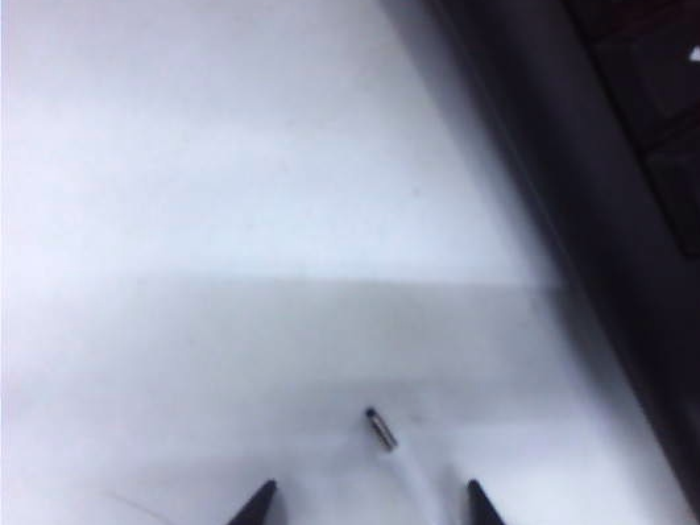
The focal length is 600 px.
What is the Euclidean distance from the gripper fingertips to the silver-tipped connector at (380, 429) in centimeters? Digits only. 1.4
